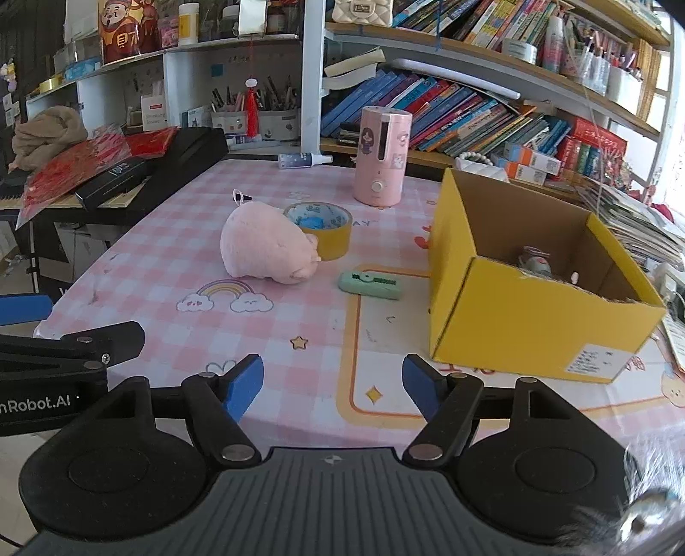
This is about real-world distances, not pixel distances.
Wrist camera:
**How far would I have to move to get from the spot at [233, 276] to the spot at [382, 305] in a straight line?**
Roughly 16.7 centimeters.

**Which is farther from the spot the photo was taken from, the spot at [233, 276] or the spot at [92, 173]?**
the spot at [92, 173]

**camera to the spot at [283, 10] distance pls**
56.0 centimeters, roughly.

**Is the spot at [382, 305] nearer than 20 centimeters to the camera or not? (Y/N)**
N

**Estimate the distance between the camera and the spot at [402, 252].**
42.3 centimeters or so.

